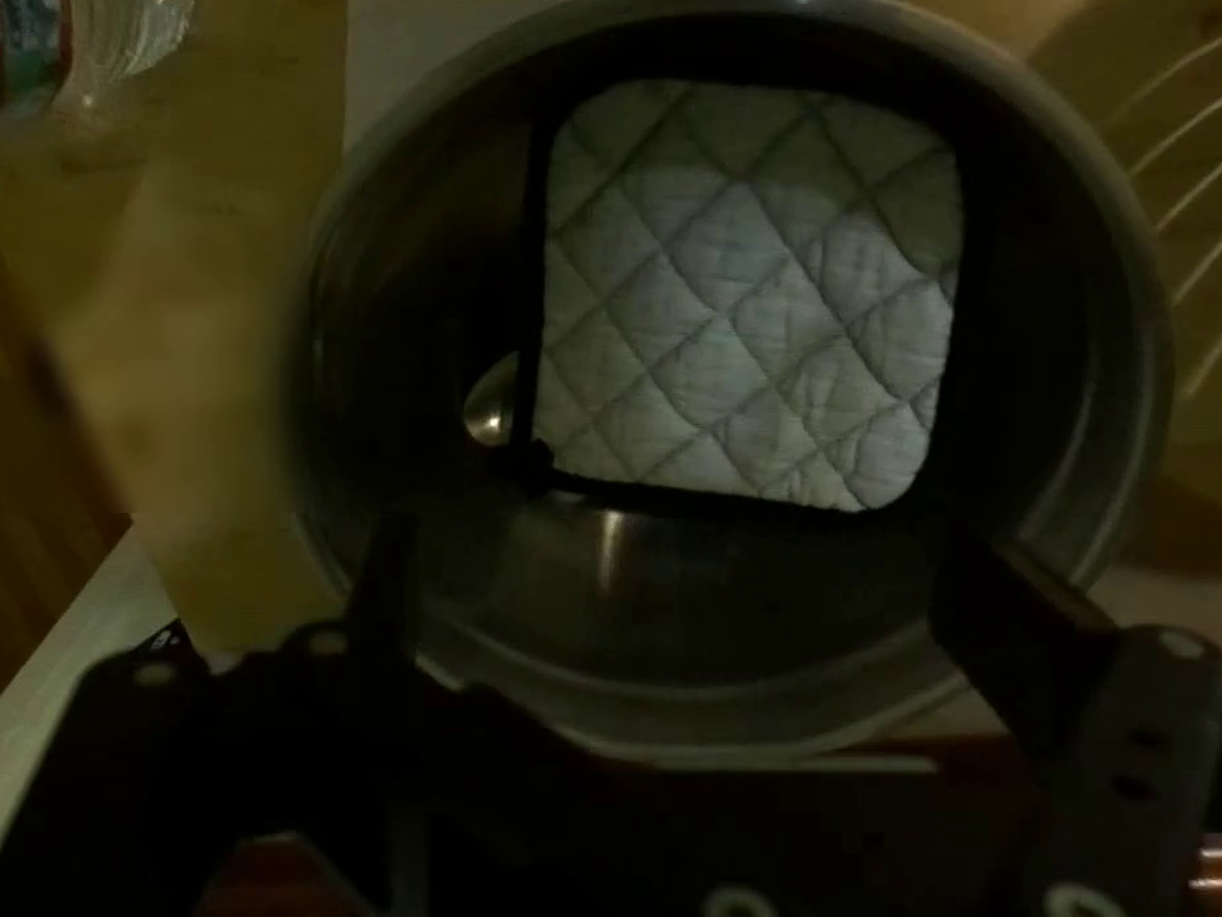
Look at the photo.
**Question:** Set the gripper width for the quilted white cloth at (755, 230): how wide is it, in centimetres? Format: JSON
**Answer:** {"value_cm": 14}

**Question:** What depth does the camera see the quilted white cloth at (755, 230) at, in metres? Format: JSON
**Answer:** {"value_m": 0.32}

